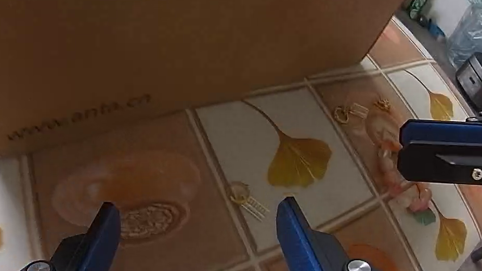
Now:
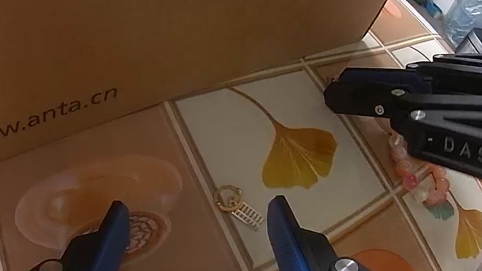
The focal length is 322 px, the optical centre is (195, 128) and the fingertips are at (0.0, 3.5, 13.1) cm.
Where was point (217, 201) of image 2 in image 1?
[229, 194]
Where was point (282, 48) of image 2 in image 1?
[289, 68]
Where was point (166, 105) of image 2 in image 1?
[188, 111]
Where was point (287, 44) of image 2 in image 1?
[294, 65]
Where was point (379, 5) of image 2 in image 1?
[377, 33]
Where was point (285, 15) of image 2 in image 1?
[294, 41]
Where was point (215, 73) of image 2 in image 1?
[232, 87]
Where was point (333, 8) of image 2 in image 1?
[335, 36]
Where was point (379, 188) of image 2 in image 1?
[367, 193]
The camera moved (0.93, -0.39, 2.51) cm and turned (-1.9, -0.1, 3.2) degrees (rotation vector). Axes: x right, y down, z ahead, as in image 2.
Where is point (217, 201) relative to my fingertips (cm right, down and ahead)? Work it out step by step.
In image 1: (229, 194)
Lens distortion: small
Corrected for the turn = (229, 194) rotated by (1.9, 0.1, -3.2) degrees = (233, 181)
Parallax in y = 181 - 201 = -20 px
Pixels from centre = 181 - 128 = 53 px
Depth = (focal length * move down - pixels from centre * move ahead) / parallax = (322 * (-0.39) - 53 * 2.51) / (-20) = (-125.58 - 133.03) / (-20) = -258.61 / (-20) = 12.9 cm
Right of the camera = (x - centre x) * depth / focal length = (217 - 195) * 12.9 / 322 = 0.9 cm
Down from the camera = (y - centre y) * depth / focal length = (201 - 128) * 12.9 / 322 = 2.9 cm
From the fingertips = (right, down, depth) - fingertips = (0.9, 2.9, 12.9) - (0.0, 3.5, 13.1) = (0.9, -0.6, -0.2) cm
Between the fingers? yes
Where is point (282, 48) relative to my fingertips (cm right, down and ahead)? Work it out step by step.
In image 1: (289, 68)
Lens distortion: small
Corrected for the turn = (289, 68) rotated by (1.9, 0.1, -3.2) degrees = (286, 52)
Parallax in x = 286 - 282 = 4 px, too small to triangulate
Estimated depth ≈ 16.5 cm
Right of the camera ≈ 4.7 cm
Down from the camera ≈ -4.3 cm
From the fingertips = (right, down, depth) - fingertips = (4.7, -4.3, 16.5) - (0.0, 3.5, 13.1) = (4.7, -7.8, 3.4) cm
Between the fingers? no
